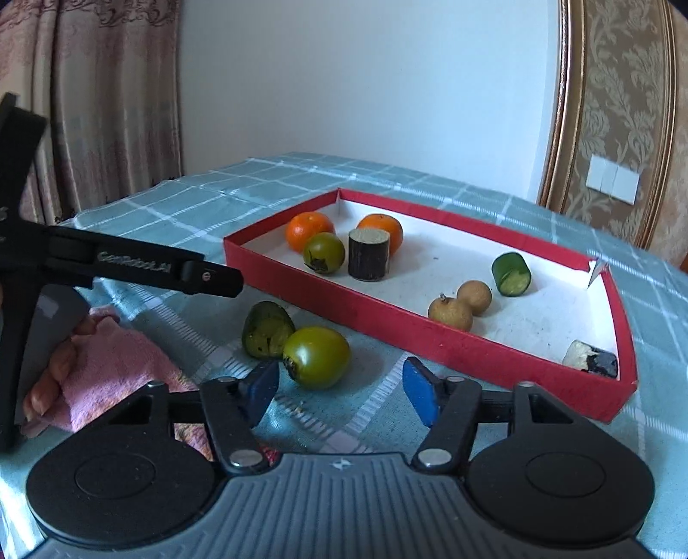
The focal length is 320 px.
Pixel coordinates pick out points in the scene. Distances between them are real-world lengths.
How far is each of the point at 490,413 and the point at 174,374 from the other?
0.153 meters

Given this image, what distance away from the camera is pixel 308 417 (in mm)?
154

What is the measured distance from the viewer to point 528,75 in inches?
24.19

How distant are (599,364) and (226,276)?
0.228m

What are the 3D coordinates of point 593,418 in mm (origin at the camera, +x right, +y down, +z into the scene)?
(158, 82, 142)

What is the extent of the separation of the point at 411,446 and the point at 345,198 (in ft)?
0.997

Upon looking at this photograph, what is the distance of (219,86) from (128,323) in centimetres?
104.5

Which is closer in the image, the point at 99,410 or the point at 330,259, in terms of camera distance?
the point at 99,410

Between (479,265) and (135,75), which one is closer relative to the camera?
(479,265)

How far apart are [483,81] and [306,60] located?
1.701 feet

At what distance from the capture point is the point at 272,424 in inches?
5.81

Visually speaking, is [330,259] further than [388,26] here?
No

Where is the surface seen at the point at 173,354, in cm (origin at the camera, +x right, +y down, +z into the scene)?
(-10.7, 4.3, 18.4)

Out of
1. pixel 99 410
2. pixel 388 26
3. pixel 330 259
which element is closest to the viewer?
pixel 99 410

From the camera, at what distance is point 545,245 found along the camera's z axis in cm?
28.4

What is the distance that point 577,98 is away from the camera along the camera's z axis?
52.8 centimetres

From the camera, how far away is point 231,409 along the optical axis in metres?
0.075

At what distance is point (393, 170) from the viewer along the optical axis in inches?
25.76

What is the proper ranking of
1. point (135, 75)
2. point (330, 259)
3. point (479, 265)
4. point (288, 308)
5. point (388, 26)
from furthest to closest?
point (135, 75) → point (388, 26) → point (479, 265) → point (330, 259) → point (288, 308)

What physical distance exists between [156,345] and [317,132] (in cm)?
89.2

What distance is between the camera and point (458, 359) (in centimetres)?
17.7

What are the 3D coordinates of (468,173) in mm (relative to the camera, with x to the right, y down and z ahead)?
(360, -318, 816)

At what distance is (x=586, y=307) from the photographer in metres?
0.244
